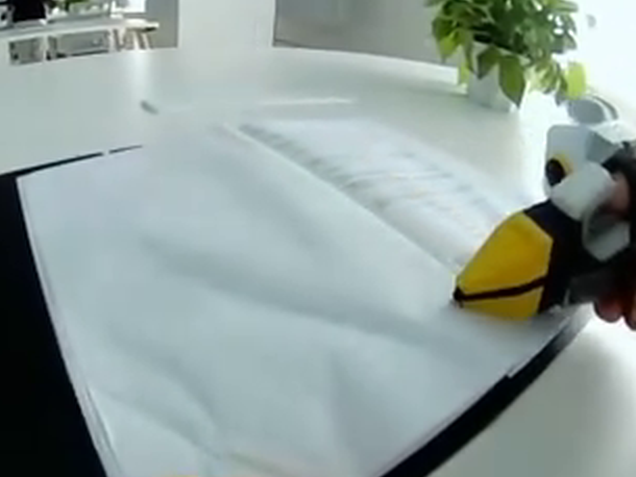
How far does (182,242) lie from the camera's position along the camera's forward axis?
0.22m

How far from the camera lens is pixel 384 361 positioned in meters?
0.17

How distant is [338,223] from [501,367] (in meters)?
0.12

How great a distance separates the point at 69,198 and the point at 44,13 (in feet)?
14.46

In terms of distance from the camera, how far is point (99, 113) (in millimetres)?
424

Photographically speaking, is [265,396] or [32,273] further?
[32,273]

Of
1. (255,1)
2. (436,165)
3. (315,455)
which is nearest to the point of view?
(315,455)

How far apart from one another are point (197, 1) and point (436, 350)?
2899mm

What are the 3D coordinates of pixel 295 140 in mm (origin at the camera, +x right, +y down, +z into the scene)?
(-17, -80, 356)

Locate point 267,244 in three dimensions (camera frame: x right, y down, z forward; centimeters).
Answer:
(-2.5, 0.3, 22.3)

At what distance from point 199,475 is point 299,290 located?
9.8 centimetres

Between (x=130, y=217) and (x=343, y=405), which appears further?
(x=130, y=217)

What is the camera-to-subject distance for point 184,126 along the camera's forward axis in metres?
0.41

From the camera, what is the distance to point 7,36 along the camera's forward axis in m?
1.66

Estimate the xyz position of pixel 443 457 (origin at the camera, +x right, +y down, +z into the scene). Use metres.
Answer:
(0.049, 0.074, 0.139)

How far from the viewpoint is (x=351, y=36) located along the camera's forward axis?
10.201 feet

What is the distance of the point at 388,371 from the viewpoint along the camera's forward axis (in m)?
0.16

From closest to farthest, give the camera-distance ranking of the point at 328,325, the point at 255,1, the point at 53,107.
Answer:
1. the point at 328,325
2. the point at 53,107
3. the point at 255,1

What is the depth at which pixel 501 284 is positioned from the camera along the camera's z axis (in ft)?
0.61

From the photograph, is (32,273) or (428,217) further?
(428,217)

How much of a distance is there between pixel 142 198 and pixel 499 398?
0.22 m

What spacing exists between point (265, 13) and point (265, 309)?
3.16 metres

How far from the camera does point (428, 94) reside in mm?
793
